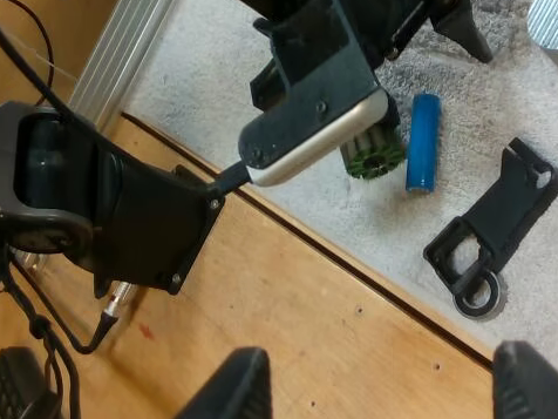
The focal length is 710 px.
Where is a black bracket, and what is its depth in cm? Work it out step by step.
Pixel: (528, 186)
Endpoints: (451, 290), (550, 165)
Apparent span = sqrt((550 - 451)^2 + (290 - 165)^2) = 159 px
Physical span ≈ 9.2 cm
Depth = focal length * physical span / apparent span = 710 * 9.2 / 159 = 41.1 cm
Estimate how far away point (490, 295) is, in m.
0.413
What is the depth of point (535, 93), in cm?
43.9
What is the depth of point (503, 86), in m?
0.455
